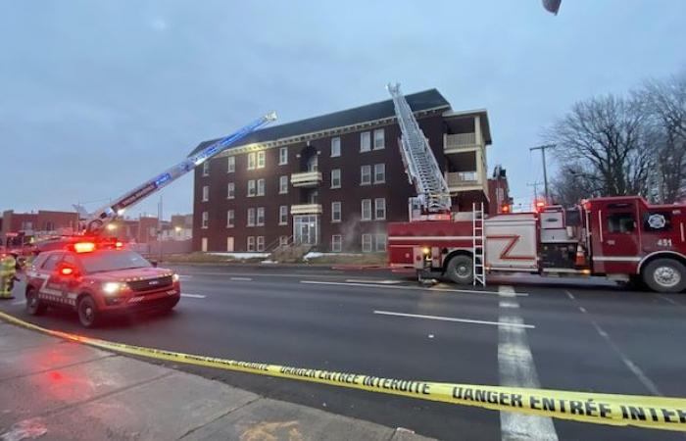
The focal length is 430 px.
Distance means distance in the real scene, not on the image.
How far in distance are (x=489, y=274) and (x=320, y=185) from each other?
80.0ft

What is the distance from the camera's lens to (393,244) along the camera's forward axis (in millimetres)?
16297

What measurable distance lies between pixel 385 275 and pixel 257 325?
1101 cm

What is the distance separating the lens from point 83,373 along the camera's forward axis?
5297 millimetres

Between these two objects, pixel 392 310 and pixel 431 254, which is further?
pixel 431 254

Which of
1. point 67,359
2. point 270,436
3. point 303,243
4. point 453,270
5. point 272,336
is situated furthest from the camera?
point 303,243

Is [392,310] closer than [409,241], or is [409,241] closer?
[392,310]

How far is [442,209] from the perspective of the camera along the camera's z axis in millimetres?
21438

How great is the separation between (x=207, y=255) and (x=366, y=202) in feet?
54.5

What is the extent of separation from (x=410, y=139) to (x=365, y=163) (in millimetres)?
6860

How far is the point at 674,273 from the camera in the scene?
1242 cm

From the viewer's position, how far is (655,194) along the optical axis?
3766cm

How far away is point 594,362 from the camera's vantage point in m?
5.78

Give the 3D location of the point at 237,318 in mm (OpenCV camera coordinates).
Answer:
(-2277, 2107, 9258)

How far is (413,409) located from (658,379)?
3.13 metres

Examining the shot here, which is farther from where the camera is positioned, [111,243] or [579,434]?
[111,243]

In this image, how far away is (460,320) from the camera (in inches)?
334

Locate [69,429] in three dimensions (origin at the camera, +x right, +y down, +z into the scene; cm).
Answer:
(-242, 185, 379)

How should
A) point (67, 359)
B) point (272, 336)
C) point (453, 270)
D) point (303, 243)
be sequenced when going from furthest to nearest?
point (303, 243) → point (453, 270) → point (272, 336) → point (67, 359)

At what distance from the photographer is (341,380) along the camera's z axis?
4.35 meters

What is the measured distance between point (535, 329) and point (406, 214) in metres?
26.8

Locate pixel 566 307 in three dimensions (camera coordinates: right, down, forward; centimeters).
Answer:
(524, 203, 1002)

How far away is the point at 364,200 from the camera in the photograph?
36.7 metres
